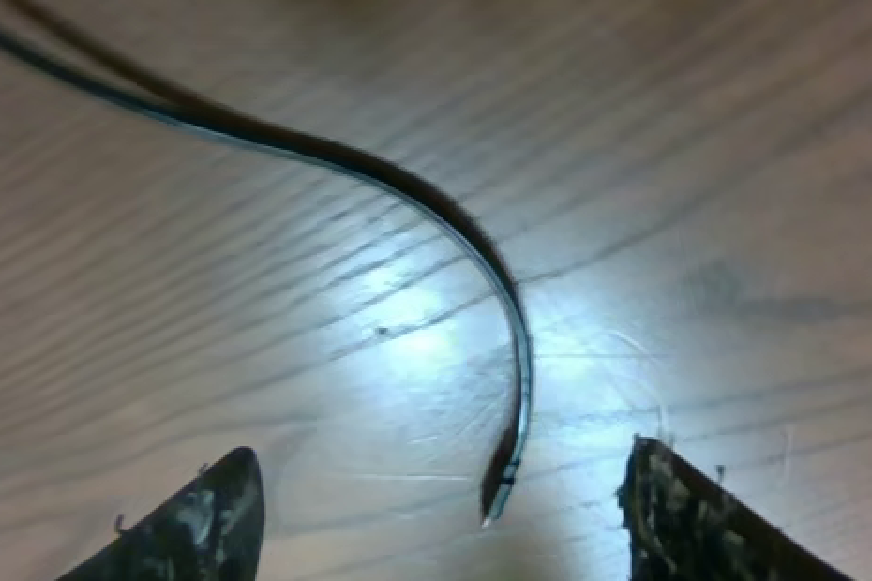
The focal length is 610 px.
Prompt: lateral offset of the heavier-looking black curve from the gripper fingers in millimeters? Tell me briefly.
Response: 57 mm left, roughly.

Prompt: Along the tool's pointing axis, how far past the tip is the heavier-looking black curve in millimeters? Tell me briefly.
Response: 79 mm ahead.

